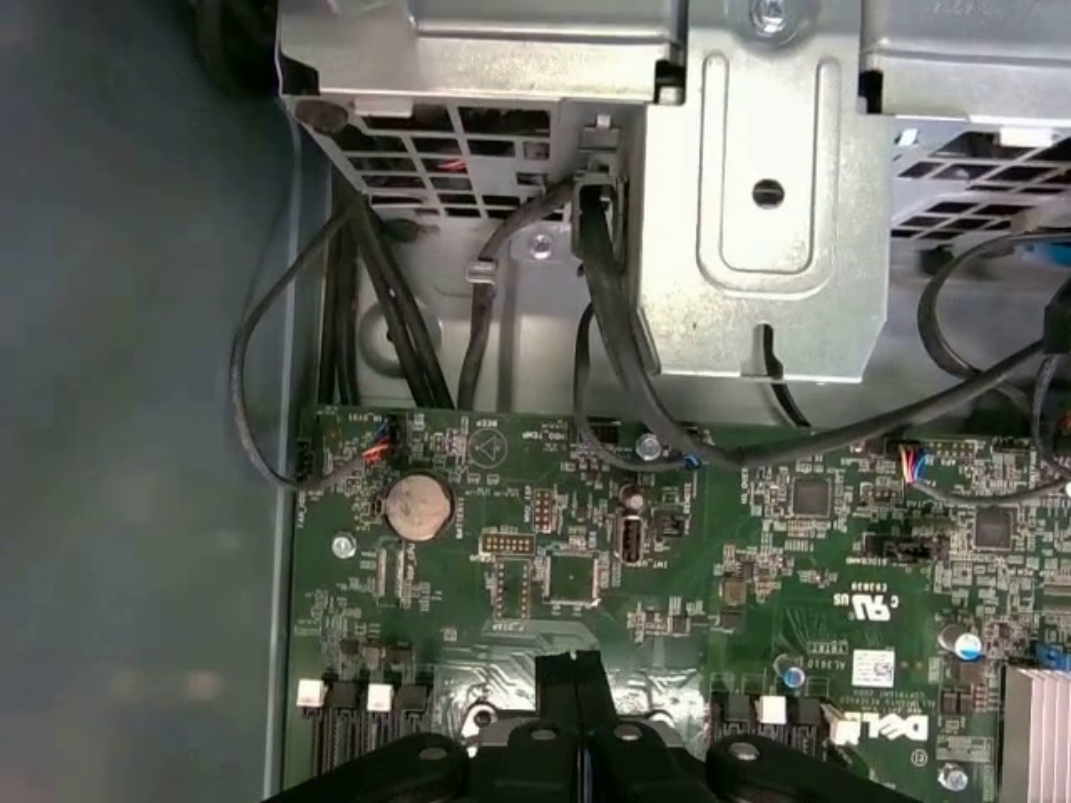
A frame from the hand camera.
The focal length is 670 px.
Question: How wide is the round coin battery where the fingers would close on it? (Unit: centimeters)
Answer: 2.1 cm

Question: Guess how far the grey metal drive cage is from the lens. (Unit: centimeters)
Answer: 12.9 cm

